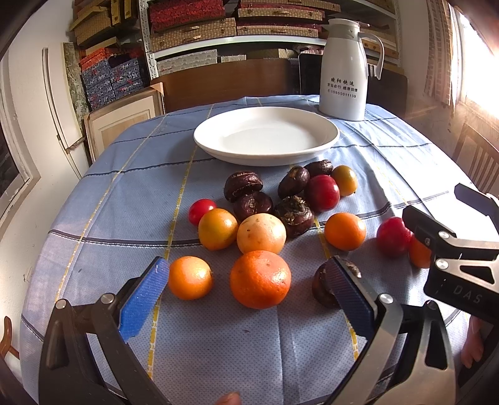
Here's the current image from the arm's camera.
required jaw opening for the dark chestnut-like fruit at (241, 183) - 2.6 centimeters
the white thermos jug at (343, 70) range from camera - 34.9 centimeters
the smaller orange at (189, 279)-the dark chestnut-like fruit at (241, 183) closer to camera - the smaller orange
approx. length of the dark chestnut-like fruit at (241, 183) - 4.3 centimeters
